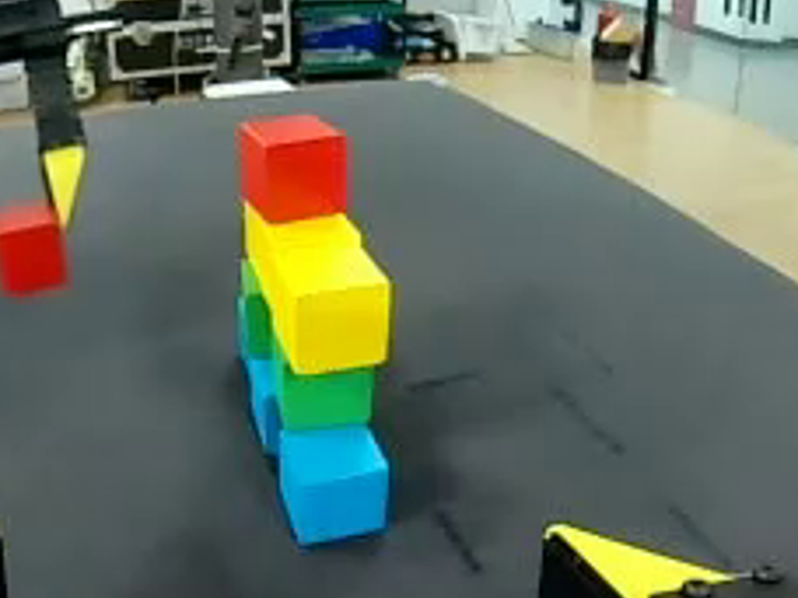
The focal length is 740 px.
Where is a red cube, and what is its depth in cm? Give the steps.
Position in the image: (26, 253)
Edge pixels: (28, 204), (28, 295)
Apparent span = 295 - 204 = 91 px
Actual span ≈ 4.0 cm
Distance from the camera = focal length · actual span / apparent span = 740 · 4.0 / 91 = 32.5 cm
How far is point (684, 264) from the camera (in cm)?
41.5
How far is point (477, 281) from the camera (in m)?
0.404
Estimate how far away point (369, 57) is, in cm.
417.4
